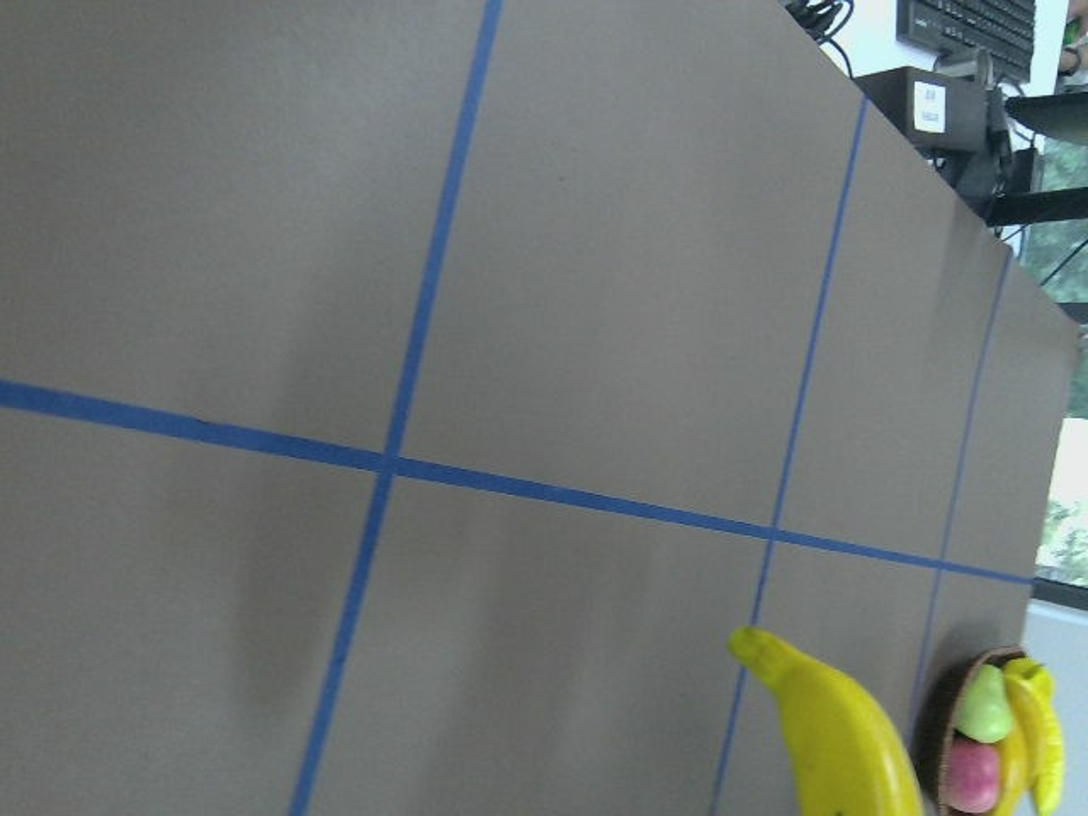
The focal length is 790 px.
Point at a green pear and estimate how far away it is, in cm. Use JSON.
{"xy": [983, 718], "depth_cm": 91.6}
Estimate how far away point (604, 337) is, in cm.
51.0
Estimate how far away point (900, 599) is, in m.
0.875
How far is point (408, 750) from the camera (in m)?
0.437
